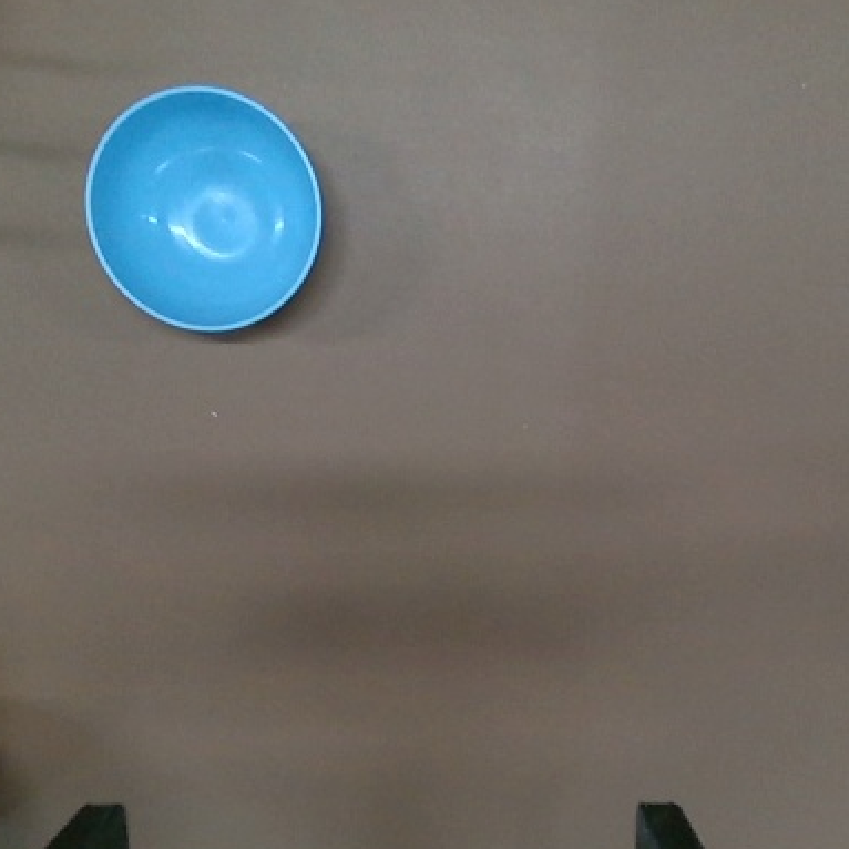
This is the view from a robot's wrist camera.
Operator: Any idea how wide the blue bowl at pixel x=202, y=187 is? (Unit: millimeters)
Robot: 132mm
